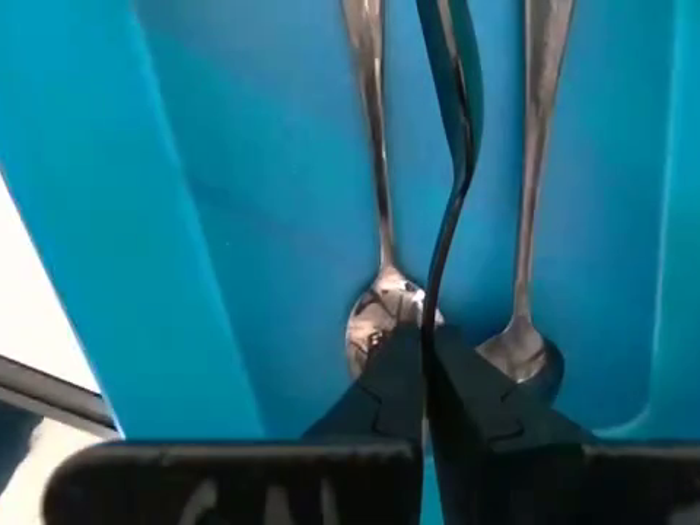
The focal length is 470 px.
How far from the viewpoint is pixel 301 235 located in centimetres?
16.7

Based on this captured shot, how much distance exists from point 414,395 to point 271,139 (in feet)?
0.358

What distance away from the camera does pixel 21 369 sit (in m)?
0.195

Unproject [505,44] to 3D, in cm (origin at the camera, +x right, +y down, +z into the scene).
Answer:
(4.5, -6.3, 13.4)

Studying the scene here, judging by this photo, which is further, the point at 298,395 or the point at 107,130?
the point at 298,395

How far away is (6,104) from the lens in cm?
10.7

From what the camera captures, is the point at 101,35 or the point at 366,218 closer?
the point at 101,35

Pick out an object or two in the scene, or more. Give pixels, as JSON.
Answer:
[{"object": "dark spoon", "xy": [457, 201]}]

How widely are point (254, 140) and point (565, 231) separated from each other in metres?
0.108

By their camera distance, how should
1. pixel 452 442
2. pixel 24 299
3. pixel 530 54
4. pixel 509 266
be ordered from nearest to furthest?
pixel 452 442, pixel 530 54, pixel 509 266, pixel 24 299

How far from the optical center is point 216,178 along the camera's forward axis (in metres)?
0.160

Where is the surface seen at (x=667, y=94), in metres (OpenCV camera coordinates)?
(0.096, -0.051, 0.137)

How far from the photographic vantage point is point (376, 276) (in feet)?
0.550

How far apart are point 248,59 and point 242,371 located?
113mm

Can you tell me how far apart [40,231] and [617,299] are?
0.178m

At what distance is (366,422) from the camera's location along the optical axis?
0.062m

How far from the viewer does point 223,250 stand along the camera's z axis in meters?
0.169

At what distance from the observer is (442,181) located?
0.503ft
